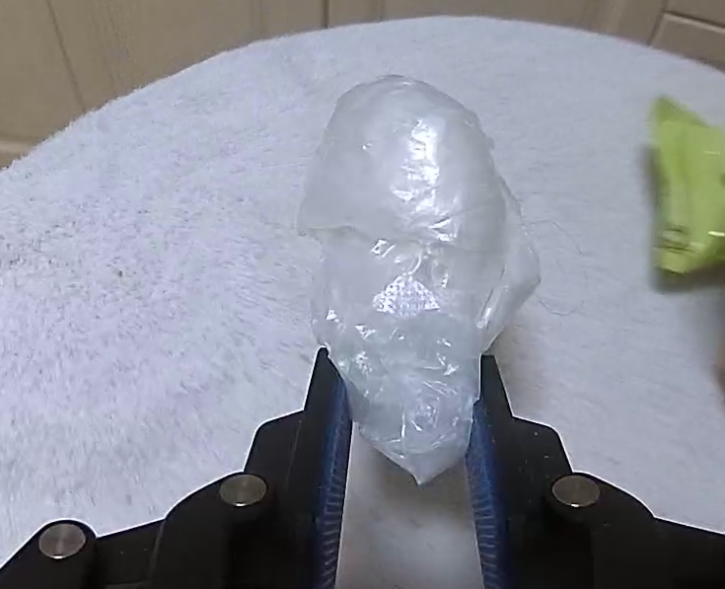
<question>Distance from camera: which is greater, the spot at pixel (62, 351) or the spot at pixel (16, 207)?</question>
<answer>The spot at pixel (16, 207)</answer>
<question>Distance from camera: which is greater, the spot at pixel (711, 290) or the spot at pixel (313, 20)?</question>
<answer>The spot at pixel (313, 20)</answer>
<question>Distance from camera: which is greater, the spot at pixel (608, 337) or the spot at pixel (154, 579)?</question>
<answer>The spot at pixel (608, 337)</answer>
<question>Less than 40 centimetres from the camera: is that where the spot at pixel (667, 342) is? Reply YES or NO.</question>
<answer>YES</answer>
